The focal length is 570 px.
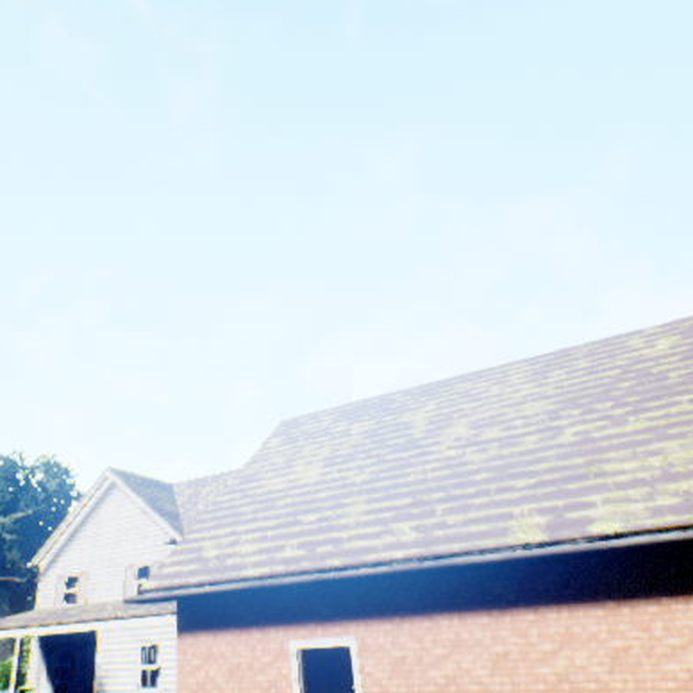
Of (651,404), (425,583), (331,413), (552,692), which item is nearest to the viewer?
(552,692)

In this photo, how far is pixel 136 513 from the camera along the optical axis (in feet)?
95.0

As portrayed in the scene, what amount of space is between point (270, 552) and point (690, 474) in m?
5.80

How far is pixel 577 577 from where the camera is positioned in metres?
7.24

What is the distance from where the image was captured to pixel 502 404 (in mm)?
11664

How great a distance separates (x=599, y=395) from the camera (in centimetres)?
1062

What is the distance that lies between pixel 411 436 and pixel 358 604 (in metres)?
4.12

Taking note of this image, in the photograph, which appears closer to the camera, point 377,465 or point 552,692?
point 552,692

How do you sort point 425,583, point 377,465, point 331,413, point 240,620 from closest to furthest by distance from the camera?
point 425,583 → point 240,620 → point 377,465 → point 331,413

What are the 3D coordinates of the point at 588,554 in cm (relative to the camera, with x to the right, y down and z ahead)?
(267, 236, 695)

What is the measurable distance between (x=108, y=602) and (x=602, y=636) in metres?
26.5

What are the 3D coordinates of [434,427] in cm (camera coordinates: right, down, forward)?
(166, 162, 1168)

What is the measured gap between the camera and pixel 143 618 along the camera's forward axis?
68.0 ft

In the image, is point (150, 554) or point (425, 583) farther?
point (150, 554)

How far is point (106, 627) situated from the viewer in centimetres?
2125

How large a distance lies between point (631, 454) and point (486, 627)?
3.12 metres

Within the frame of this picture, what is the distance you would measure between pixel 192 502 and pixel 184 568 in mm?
22747

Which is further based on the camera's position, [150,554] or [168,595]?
[150,554]

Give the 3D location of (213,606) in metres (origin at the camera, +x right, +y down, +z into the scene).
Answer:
(-2.16, 4.15, 8.93)

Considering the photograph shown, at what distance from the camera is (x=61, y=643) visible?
2791 cm

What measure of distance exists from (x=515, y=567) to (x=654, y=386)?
14.8 feet

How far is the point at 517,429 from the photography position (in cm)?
1040

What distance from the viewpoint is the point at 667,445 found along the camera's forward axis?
27.6ft
